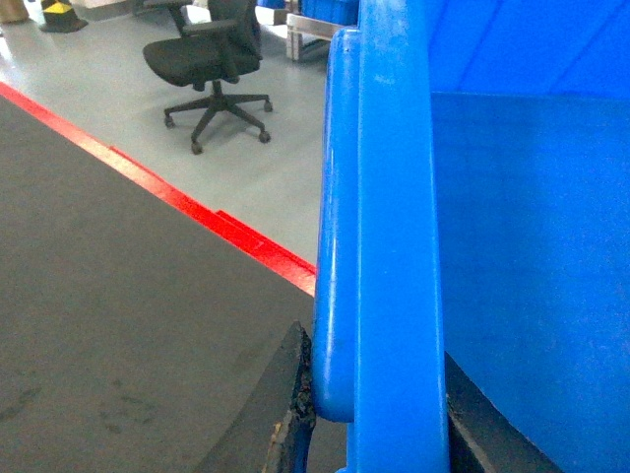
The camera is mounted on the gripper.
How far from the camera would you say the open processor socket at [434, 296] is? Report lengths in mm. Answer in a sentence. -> I don't see an open processor socket.
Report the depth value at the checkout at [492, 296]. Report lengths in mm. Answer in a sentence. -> The camera can't see the checkout from here.
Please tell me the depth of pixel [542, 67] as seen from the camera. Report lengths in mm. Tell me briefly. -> Approximately 267 millimeters.
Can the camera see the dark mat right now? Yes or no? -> Yes
